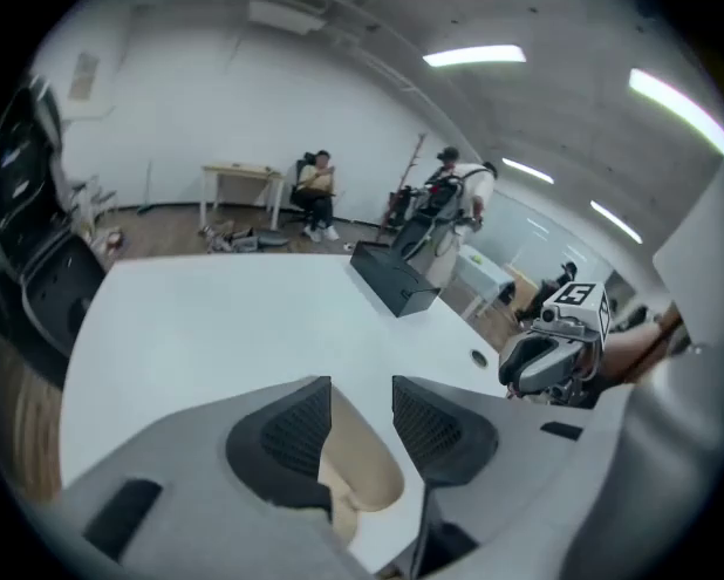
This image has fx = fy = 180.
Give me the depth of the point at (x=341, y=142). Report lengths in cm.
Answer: Around 248.1 cm.
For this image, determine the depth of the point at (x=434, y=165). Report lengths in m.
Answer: Approximately 3.476 m.
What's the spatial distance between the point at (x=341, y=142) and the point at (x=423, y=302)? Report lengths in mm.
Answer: roughly 3287 mm
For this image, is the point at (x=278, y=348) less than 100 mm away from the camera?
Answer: no
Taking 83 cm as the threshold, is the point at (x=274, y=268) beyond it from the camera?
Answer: no
